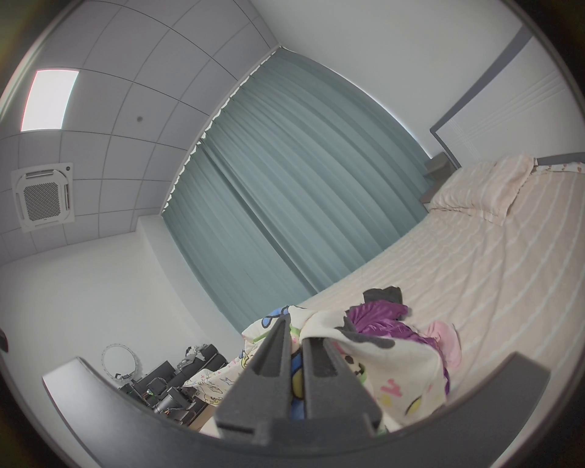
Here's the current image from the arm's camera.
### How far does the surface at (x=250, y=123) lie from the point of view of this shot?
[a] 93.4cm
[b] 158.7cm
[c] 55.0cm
b

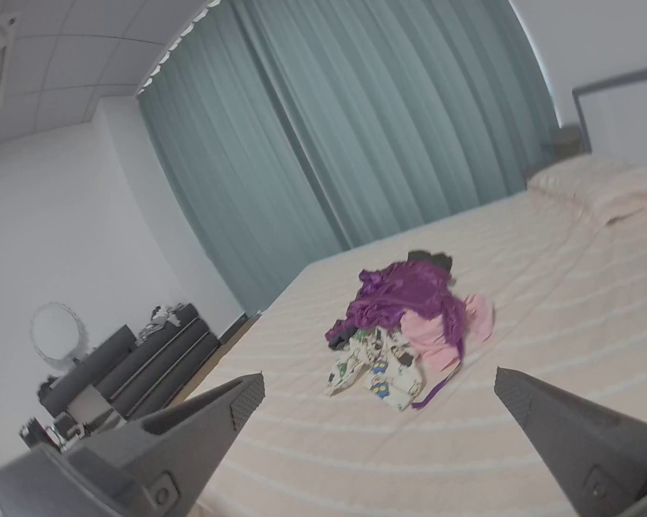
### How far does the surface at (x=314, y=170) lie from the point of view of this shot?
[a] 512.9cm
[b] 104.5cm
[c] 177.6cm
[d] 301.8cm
c

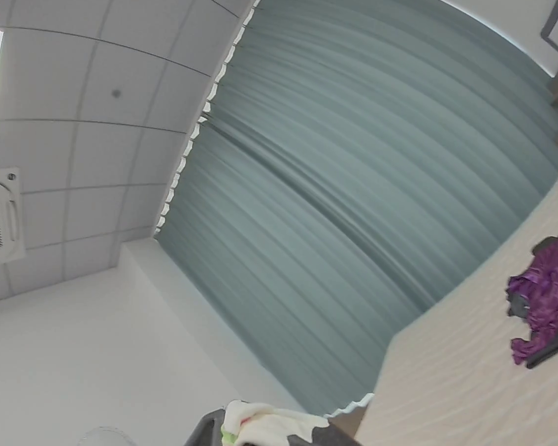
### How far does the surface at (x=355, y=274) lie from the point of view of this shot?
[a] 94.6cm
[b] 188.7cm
b

